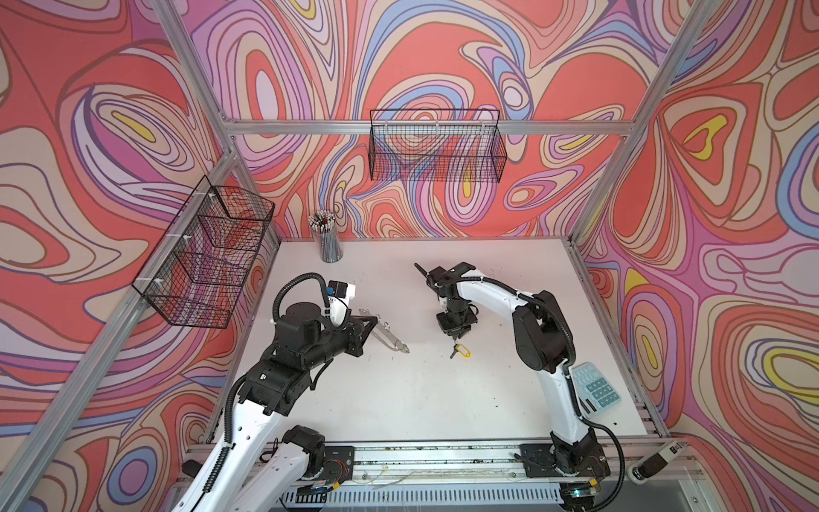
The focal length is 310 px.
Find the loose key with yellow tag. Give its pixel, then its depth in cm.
(460, 349), 94.5 cm
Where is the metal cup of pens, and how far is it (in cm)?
(322, 224), 104.0 cm
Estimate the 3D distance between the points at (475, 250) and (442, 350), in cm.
46.4
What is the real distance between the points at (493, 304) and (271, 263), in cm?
91.3
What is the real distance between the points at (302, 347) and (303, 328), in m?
0.040
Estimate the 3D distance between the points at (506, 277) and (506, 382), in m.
0.386
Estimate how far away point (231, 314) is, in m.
0.660
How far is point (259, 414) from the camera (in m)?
0.453
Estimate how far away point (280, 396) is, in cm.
46.6
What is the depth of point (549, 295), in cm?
59.8
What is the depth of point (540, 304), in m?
0.623
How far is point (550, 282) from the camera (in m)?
1.119
